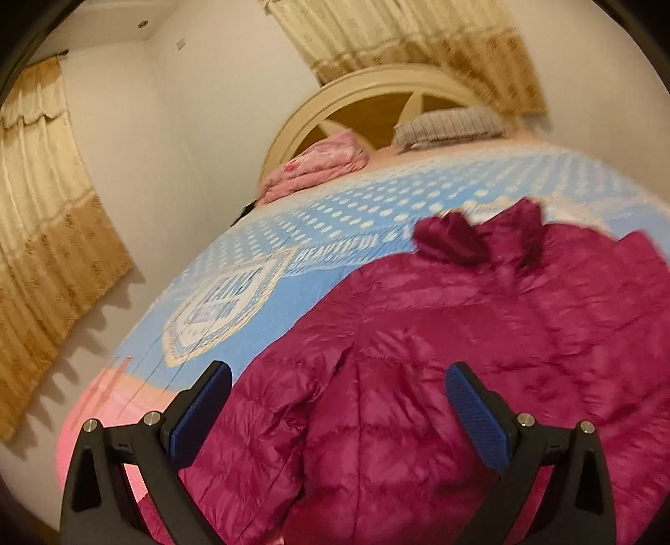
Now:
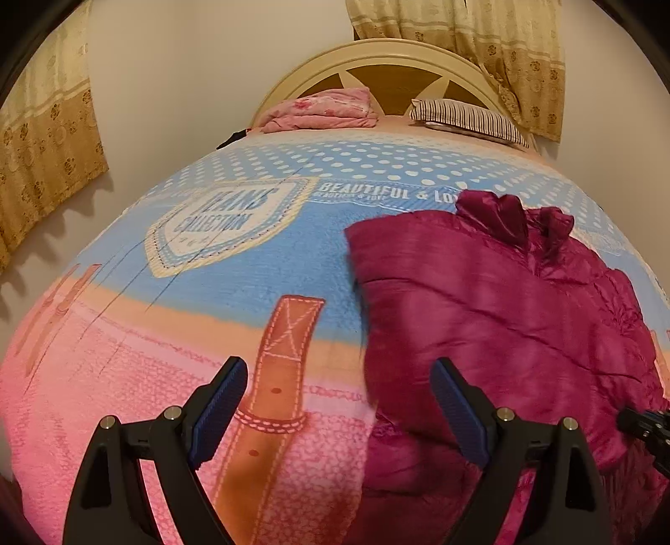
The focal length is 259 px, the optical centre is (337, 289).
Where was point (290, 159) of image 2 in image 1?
[281, 230]
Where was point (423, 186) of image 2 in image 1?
[395, 224]
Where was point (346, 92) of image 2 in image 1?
[331, 140]
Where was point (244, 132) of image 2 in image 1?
[252, 205]
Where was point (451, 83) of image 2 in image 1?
[424, 95]
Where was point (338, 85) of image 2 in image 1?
[322, 136]
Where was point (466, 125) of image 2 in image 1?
[448, 134]
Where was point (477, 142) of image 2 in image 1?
[464, 147]
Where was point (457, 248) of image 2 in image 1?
[396, 297]
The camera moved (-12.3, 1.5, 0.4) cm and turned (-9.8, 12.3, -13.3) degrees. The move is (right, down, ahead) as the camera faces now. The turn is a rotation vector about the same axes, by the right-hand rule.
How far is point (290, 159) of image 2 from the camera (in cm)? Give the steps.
Same point in image 1: (281, 230)
Lens distortion: too large to triangulate
Depth by eye ≈ 61.8 cm
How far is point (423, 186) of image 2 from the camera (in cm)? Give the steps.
Same point in image 1: (395, 224)
Lens distortion: too large to triangulate
Depth by eye ≈ 45.4 cm
